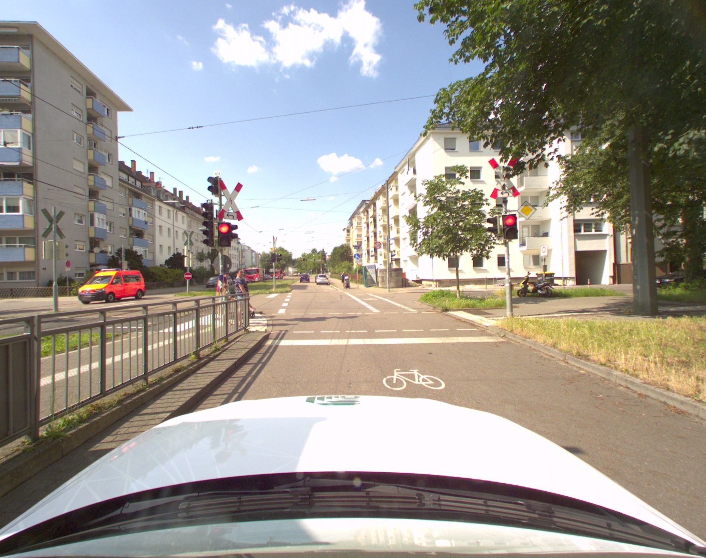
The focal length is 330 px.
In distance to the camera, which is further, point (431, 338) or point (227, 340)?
point (431, 338)

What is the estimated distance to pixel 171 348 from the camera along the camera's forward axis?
4446 mm

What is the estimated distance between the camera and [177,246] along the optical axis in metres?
58.5

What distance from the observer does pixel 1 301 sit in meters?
24.3

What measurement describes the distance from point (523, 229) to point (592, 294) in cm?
2042

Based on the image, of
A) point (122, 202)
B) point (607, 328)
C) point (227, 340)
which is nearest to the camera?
point (227, 340)

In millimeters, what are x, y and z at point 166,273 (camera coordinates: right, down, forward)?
(-25989, -679, 43822)

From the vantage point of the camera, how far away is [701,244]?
479 inches

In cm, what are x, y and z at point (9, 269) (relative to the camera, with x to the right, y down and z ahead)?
(-2960, -77, 2624)

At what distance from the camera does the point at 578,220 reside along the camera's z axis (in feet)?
99.4

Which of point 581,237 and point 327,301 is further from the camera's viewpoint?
point 581,237

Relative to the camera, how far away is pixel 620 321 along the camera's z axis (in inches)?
305

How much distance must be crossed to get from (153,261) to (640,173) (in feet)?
185

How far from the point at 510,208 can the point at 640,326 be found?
92.2 feet

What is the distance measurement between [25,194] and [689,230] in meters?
41.2

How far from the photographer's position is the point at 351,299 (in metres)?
19.6

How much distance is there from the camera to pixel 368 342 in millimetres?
7169

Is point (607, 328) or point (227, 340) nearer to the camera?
point (227, 340)

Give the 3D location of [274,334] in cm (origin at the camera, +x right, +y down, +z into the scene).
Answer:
(-195, 135, 796)

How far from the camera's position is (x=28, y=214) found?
26024 mm

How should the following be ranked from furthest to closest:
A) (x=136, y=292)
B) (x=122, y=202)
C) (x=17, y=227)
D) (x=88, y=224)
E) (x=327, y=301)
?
(x=122, y=202), (x=88, y=224), (x=17, y=227), (x=136, y=292), (x=327, y=301)

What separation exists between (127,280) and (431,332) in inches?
909

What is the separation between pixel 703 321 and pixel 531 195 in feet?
94.8
